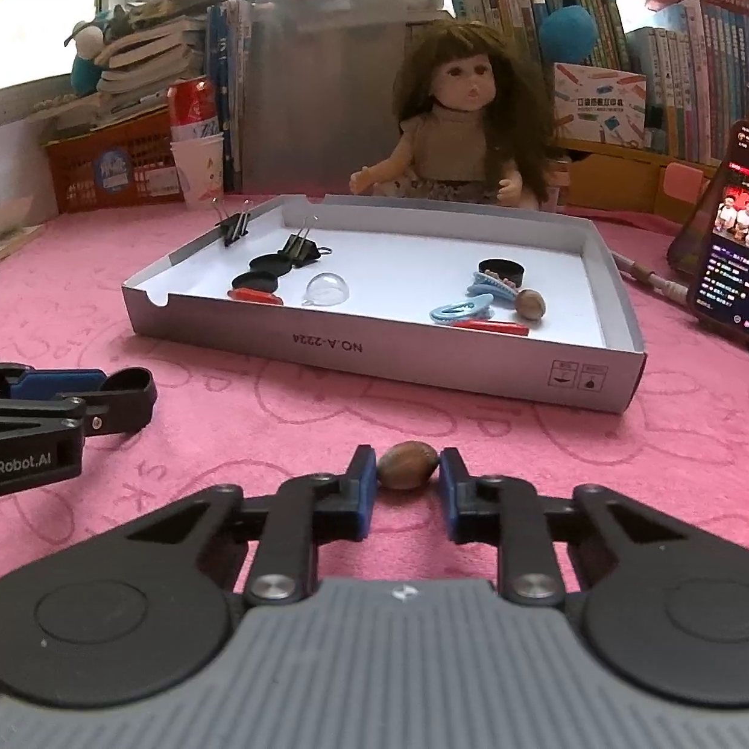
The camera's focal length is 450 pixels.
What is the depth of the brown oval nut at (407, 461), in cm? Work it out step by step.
True size: about 1.8 cm
Opposite edges: (406, 441), (410, 491)
Size in the image = sqrt((410 - 406)^2 + (491 - 441)^2) = 50 px
Depth = focal length * true size / size in the image = 450 * 1.8 / 50 = 16.2 cm
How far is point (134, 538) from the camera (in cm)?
6.4
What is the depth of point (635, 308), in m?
0.296
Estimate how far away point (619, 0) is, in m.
0.438
